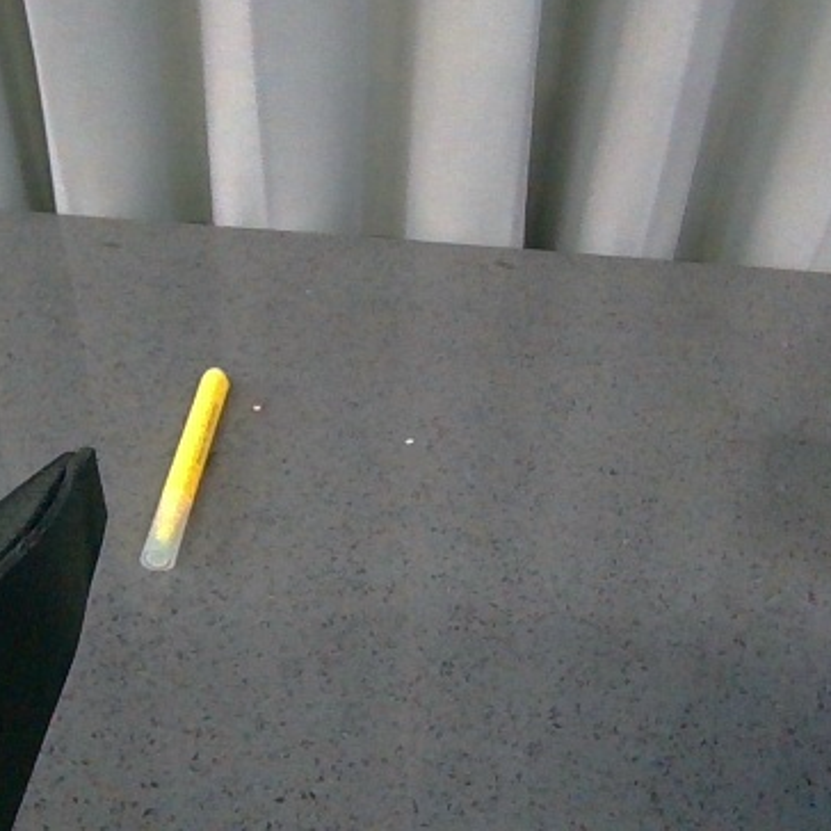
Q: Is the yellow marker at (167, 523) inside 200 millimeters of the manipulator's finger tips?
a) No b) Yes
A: a
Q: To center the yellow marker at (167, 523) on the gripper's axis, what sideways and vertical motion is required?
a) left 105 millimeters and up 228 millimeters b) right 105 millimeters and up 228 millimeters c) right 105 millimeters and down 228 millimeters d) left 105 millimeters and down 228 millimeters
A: d
